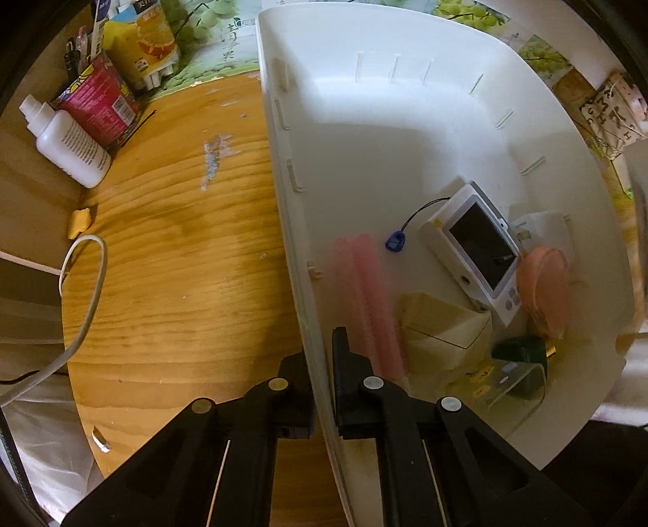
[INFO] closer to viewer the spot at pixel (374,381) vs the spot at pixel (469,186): spot at pixel (374,381)
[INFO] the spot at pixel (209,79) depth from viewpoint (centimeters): 18.9
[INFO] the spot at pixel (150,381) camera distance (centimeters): 13.7
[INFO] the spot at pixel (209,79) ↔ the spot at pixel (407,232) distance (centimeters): 25.9
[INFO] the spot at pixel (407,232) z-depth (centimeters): 16.2
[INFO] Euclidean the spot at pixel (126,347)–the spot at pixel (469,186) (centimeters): 27.9
